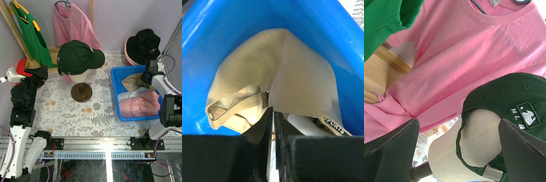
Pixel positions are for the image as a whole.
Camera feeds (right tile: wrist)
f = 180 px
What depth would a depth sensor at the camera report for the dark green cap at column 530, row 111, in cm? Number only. 19.6
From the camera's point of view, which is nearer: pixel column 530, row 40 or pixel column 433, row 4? pixel column 530, row 40
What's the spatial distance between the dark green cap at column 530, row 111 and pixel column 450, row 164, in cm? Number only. 16.0
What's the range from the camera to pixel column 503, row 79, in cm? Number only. 24.7
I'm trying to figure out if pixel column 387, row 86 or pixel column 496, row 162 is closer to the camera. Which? pixel column 496, row 162
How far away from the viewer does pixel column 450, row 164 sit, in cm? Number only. 28.3
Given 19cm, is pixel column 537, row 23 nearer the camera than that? no
